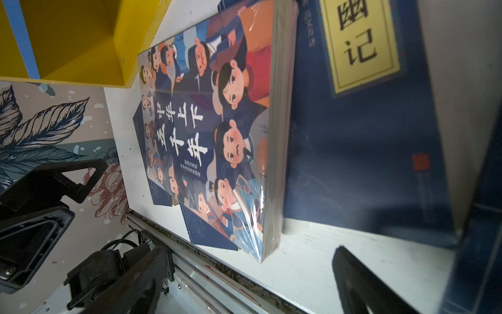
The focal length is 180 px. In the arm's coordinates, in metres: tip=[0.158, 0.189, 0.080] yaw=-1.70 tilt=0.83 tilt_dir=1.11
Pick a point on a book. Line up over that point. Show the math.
Book: at (217, 74)
Spot straight below the gripper: (304, 212)
Error right in the image ≈ -0.067 m
Error up in the image ≈ 0.097 m
Image right, in the arm's axes = (cos(yaw), sin(yaw)) = (cos(-1.70), sin(-1.70)) = (-0.129, -0.992)
Image up, in the arm's axes = (-sin(yaw), cos(yaw)) = (0.992, -0.129)
Move = error right × image right + error up × image up = -0.067 × (-0.129, -0.992) + 0.097 × (0.992, -0.129) = (0.105, 0.054) m
New position = tip + move = (0.158, 0.189) + (0.105, 0.054) = (0.263, 0.243) m
Length of the move = √(0.105² + 0.054²) = 0.118 m
Lined up already (within 0.02 m)? 0.118 ≥ 0.02, so no
